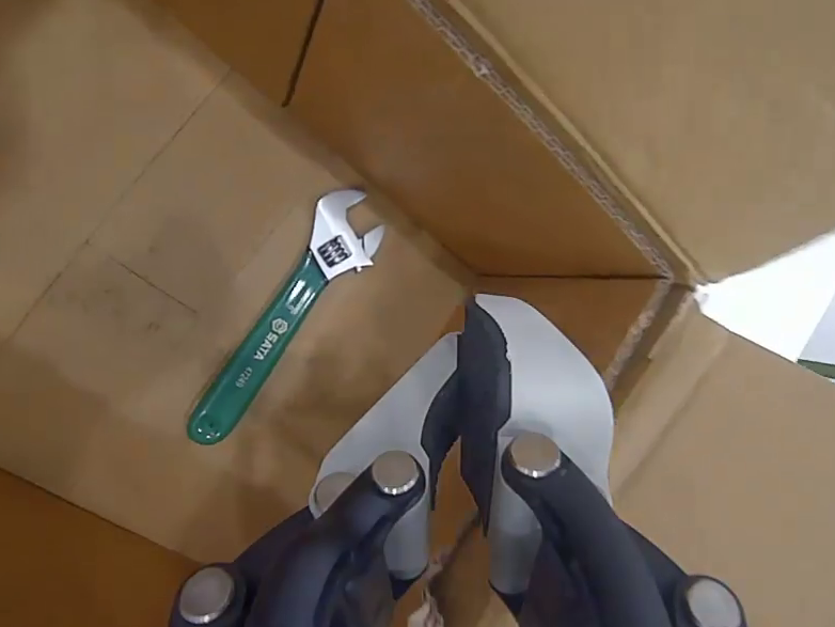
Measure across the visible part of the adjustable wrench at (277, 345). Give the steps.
Physical size ≈ 13.4 cm
Edge pixels: (219, 443), (350, 223)
Size in pixels = sqrt((350 - 219)^2 + (443 - 223)^2) = 256 px
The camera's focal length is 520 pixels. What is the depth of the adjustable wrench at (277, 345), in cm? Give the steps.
Depth = focal length * physical size / size in pixels = 520 * 13.4 / 256 = 27.2 cm
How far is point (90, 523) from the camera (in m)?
0.243
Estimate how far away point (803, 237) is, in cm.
15.7
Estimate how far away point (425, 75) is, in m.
0.159
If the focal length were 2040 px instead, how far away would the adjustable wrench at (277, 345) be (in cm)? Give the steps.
Depth = focal length * physical size / size in pixels = 2040 * 13.4 / 256 = 106.8 cm
